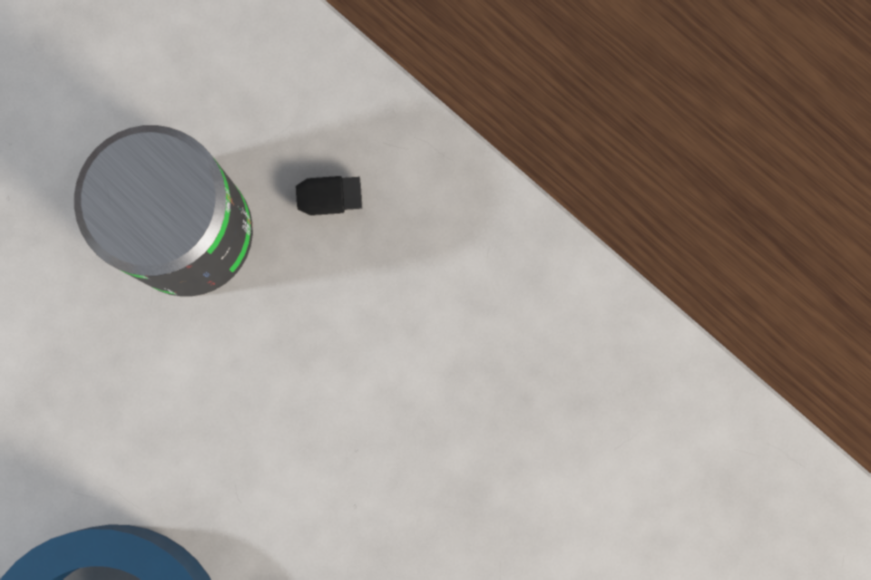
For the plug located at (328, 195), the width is 18 mm.
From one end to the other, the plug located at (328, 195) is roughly 32 mm.
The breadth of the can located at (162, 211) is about 65 mm.
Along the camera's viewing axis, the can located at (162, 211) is 761 mm out.
